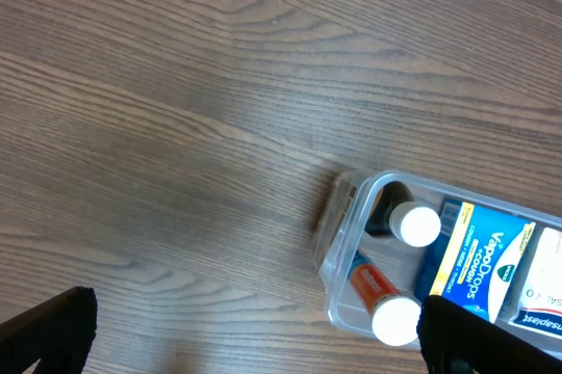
Input: Left of the end effector or right of it, where's the white cap at x=415, y=224?
Output: Right
Input: How far in the gripper's pointing direction does the white cap at x=415, y=224 lie beyond the fingertips?
Output: 131 mm
Input: How far must I translate sideways so my jaws align with the container at x=397, y=258?
Output: Right by 153 mm
Input: Given the gripper's current pointing direction, how far ahead of the fingertips is the container at x=397, y=258?
Output: 225 mm
